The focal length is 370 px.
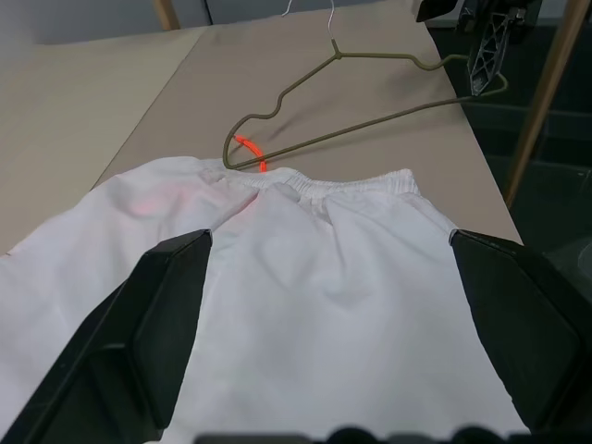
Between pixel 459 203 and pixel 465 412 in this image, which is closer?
pixel 465 412

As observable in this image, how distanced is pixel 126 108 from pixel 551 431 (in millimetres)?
543

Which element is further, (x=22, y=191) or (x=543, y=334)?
(x=22, y=191)

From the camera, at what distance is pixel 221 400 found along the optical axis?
187 millimetres

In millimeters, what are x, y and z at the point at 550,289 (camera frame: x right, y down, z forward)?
(48, 12, 67)

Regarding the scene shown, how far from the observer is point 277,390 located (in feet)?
0.620

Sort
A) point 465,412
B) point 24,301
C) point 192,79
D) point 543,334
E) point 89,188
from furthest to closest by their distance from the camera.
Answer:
1. point 192,79
2. point 89,188
3. point 24,301
4. point 465,412
5. point 543,334

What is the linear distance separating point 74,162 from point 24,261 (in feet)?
0.510

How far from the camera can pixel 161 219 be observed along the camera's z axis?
302 millimetres

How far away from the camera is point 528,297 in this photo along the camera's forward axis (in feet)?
0.229

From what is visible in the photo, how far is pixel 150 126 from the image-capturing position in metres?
0.443

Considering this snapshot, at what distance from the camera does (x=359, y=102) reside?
402mm

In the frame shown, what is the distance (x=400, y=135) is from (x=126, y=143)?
0.309 metres

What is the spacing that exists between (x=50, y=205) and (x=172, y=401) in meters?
0.365

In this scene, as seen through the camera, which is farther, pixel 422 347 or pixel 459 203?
pixel 459 203

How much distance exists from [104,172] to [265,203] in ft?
0.748

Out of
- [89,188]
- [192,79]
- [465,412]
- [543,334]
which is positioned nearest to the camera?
[543,334]

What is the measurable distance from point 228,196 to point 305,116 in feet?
0.474

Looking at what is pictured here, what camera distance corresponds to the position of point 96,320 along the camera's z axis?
0.063 m

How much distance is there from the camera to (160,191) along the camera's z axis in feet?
1.086

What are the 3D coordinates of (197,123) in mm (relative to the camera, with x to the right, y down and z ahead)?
(-114, -121, 428)

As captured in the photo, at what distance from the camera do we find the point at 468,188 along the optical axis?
28.7 centimetres

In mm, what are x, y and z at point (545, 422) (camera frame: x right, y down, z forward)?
(46, 36, 66)
